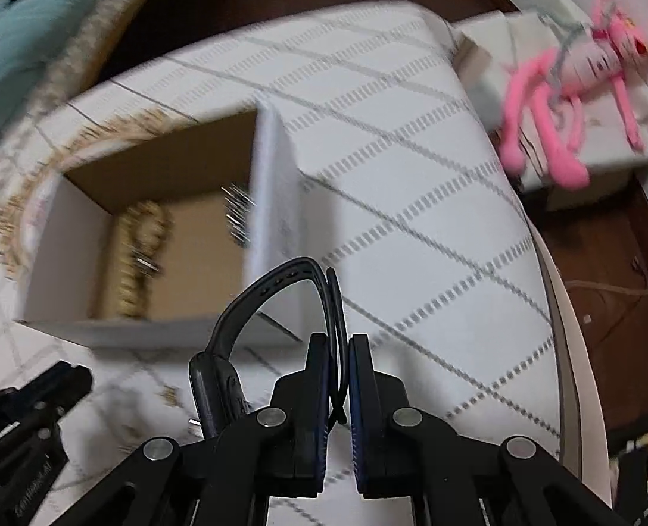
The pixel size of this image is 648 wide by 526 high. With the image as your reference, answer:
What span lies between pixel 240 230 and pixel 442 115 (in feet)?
0.55

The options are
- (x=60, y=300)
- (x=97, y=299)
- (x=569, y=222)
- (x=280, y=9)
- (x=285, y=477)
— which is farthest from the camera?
(x=280, y=9)

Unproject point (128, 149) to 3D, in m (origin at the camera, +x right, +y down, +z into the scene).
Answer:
(-0.130, -0.074, 0.211)

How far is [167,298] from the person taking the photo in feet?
0.77

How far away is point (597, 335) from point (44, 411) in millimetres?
761

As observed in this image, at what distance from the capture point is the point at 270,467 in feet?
0.21

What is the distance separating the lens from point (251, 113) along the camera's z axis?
195 mm

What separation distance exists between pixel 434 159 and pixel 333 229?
8.4 centimetres

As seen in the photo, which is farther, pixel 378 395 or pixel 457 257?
pixel 457 257

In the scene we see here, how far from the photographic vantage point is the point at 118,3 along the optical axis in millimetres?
636

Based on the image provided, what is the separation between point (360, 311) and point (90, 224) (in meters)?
0.22

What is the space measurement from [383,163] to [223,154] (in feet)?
0.35

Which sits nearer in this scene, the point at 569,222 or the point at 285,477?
the point at 285,477

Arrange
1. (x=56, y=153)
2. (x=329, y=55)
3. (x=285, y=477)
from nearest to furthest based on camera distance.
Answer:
(x=285, y=477) → (x=329, y=55) → (x=56, y=153)

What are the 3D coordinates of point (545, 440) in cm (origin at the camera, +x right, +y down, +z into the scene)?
(11.9, 9.8, 15.6)

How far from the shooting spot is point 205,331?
0.569 ft

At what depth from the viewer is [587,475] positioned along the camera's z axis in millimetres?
150

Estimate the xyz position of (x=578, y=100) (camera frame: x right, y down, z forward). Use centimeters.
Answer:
(47.0, -29.9, 51.2)

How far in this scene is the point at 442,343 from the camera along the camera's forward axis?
7.48 inches

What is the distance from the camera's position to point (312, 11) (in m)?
1.09

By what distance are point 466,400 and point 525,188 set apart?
448 millimetres

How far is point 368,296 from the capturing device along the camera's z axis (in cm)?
21.0

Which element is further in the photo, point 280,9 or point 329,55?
point 280,9
